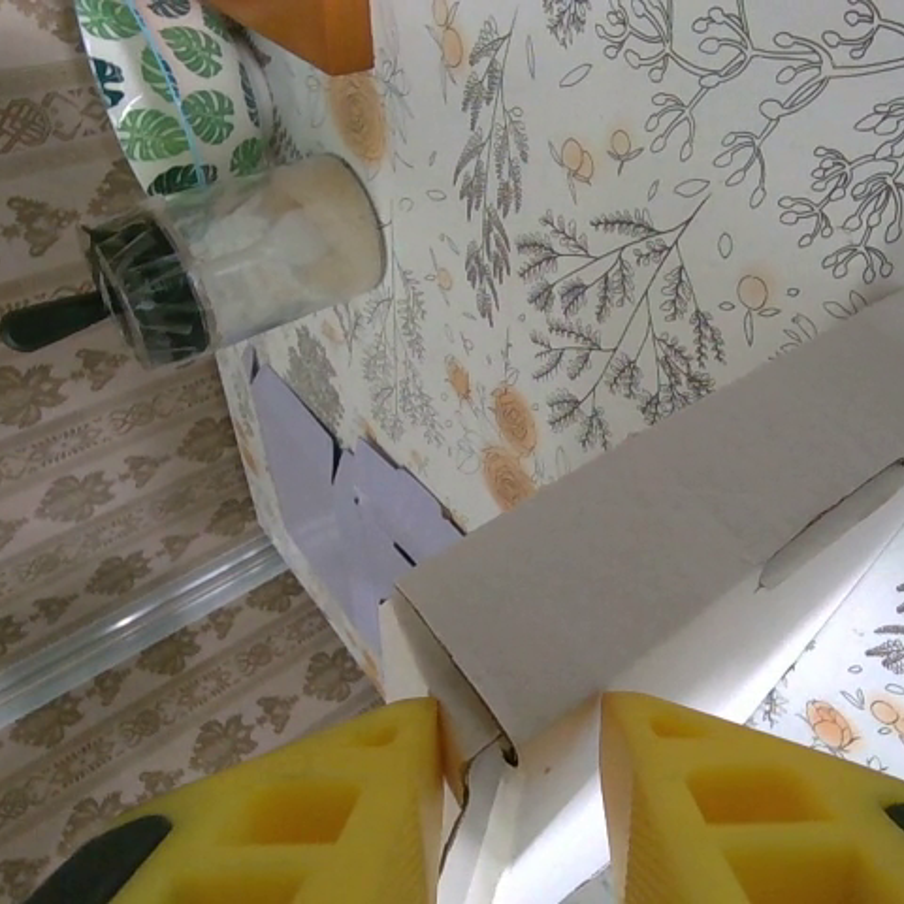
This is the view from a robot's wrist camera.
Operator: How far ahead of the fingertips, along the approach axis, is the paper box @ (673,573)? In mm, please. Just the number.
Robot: 16
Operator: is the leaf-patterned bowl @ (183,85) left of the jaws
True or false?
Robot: True
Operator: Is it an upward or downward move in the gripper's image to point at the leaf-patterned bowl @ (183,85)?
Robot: up
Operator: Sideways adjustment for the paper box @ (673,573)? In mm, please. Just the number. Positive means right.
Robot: +21
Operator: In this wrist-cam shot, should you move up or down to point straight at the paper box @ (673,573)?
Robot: up
